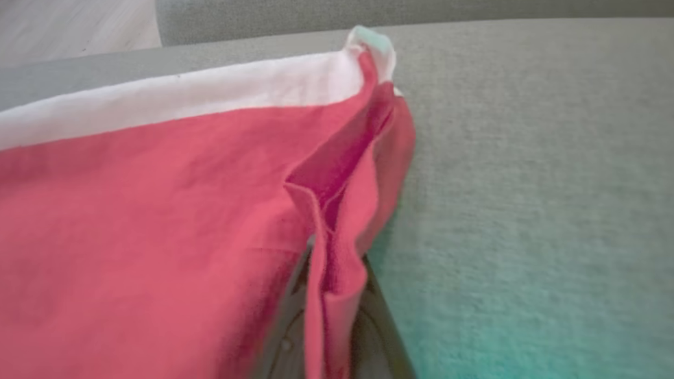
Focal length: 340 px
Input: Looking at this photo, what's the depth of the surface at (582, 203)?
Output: 0.103 m
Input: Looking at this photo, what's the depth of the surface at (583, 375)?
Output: 0.078 m
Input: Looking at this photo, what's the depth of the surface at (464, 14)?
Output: 0.295 m
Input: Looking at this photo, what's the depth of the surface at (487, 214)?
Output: 0.105 m
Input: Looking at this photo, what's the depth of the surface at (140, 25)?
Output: 1.074 m
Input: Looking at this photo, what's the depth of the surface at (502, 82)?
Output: 0.140 m
